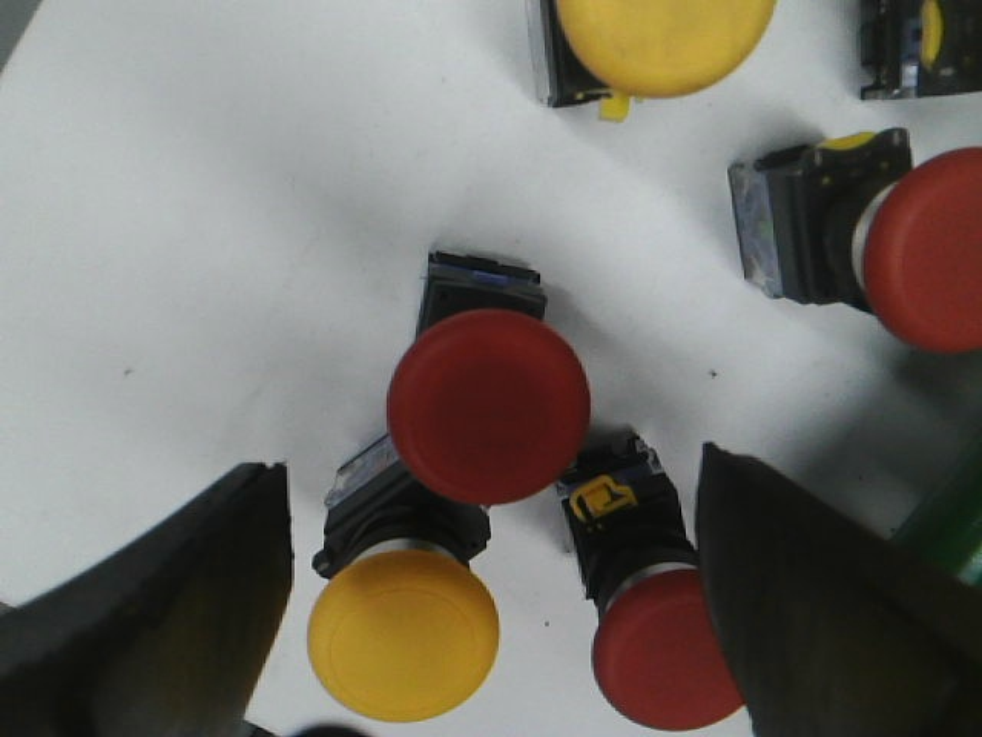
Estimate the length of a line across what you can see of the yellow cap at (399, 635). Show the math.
True span ≈ 3.7 cm
Opposite edges: (309, 635), (497, 635)
Span in pixels = 497 - 309 = 188 px
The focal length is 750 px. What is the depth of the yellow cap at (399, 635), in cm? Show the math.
Depth = focal length × true span / span in pixels = 750 × 3.7 / 188 = 14.8 cm
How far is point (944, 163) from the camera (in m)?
0.137
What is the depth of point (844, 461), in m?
0.234
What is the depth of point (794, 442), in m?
0.231
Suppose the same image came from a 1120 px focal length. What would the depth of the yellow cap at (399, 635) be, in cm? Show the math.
Depth = focal length × true span / span in pixels = 1120 × 3.7 / 188 = 22.0 cm
